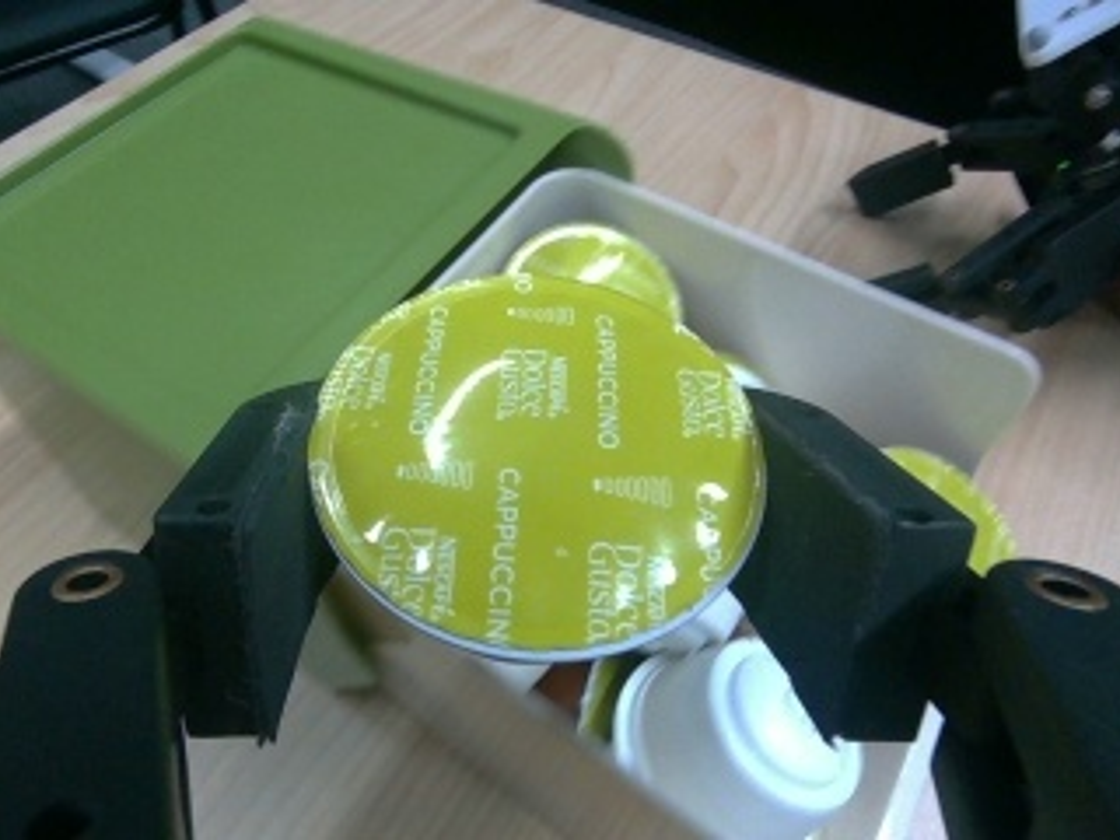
**What's the grasp width for the yellow lid near (540,463), in centimetres?**
Around 5.4cm.

**How far is the yellow lid near (540,463) from where the picture was taken, in centimetres?**
Around 9.1cm.

